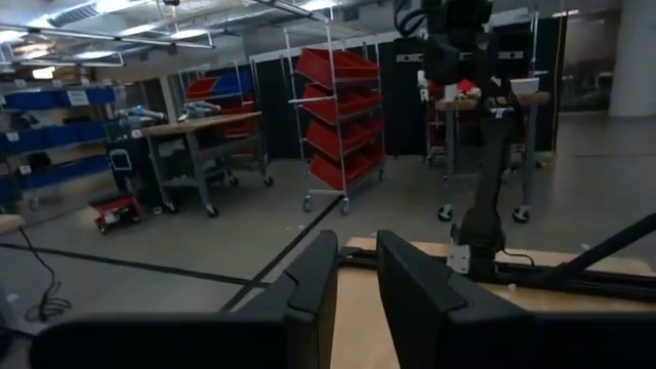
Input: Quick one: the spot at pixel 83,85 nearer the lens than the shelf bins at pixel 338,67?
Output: No.
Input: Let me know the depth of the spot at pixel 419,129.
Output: Approximately 4.36 m.
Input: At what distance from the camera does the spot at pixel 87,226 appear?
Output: Approximately 3.69 m.
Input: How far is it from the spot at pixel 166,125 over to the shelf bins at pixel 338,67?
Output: Approximately 1.98 m.
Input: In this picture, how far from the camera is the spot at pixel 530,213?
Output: Approximately 2.68 m.
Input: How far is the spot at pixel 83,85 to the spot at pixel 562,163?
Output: Approximately 6.74 m.
